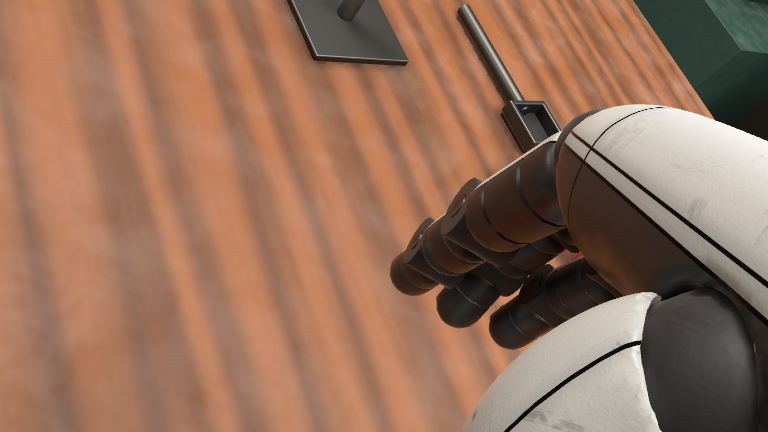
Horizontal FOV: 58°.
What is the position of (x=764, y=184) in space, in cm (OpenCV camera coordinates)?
(5.7, -0.5, 10.5)

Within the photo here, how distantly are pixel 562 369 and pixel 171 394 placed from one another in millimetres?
346

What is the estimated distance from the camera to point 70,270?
1.356 feet

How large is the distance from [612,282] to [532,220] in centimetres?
5.0

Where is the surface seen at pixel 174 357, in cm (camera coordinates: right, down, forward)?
(-12.6, 8.5, 41.7)

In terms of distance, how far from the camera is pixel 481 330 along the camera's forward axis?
557 mm

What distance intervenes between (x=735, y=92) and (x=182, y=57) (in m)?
1.838

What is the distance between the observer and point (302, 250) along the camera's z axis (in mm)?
508

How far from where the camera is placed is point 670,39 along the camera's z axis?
184.2 cm

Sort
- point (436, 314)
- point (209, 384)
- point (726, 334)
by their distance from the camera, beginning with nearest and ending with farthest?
point (726, 334)
point (209, 384)
point (436, 314)

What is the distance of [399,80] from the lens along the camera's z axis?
676 millimetres

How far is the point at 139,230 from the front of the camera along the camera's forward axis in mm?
450

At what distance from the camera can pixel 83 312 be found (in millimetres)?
404

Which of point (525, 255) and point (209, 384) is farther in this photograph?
point (209, 384)

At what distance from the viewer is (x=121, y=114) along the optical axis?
49.1 centimetres

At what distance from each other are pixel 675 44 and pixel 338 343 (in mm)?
1661

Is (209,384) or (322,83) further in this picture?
(322,83)

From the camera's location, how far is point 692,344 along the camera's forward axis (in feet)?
0.311

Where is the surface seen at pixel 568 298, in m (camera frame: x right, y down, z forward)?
(0.068, 0.031, 0.257)

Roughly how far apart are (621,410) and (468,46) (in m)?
0.715

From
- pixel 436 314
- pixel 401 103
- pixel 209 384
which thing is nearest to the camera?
pixel 209 384

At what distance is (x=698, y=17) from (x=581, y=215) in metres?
1.876

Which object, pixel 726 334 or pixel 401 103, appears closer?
pixel 726 334
